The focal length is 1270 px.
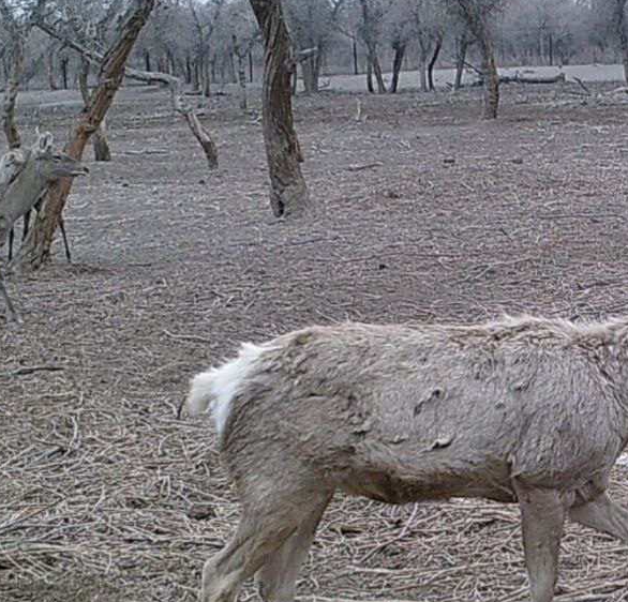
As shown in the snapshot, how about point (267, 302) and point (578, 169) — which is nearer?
point (267, 302)

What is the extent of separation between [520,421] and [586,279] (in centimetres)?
758

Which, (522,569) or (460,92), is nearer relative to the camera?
(522,569)

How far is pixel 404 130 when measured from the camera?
35571mm

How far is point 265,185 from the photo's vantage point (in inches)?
890

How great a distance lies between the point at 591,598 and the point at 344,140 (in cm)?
2753

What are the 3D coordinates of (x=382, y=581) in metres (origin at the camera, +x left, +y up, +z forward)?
(-0.31, -1.27, 5.65)

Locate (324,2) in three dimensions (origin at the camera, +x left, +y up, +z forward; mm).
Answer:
(-585, 15427, 67149)

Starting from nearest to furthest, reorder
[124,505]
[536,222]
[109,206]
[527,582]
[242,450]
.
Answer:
1. [242,450]
2. [527,582]
3. [124,505]
4. [536,222]
5. [109,206]

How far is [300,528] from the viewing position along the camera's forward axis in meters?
4.65

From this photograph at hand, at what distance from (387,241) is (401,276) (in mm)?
2563

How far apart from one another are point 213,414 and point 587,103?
40697mm

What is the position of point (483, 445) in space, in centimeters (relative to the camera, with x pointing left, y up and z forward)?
(-60, -51, 441)

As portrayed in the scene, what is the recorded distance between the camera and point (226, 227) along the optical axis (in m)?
17.5

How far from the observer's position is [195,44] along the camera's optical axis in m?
68.5

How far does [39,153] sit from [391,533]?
26.1ft

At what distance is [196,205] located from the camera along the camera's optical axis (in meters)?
20.4

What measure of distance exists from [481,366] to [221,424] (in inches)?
37.9

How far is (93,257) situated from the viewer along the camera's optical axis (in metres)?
15.4

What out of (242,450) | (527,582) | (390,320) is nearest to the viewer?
(242,450)

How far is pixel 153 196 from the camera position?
2206 centimetres

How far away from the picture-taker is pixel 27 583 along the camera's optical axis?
574 centimetres

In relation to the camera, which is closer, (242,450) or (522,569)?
(242,450)
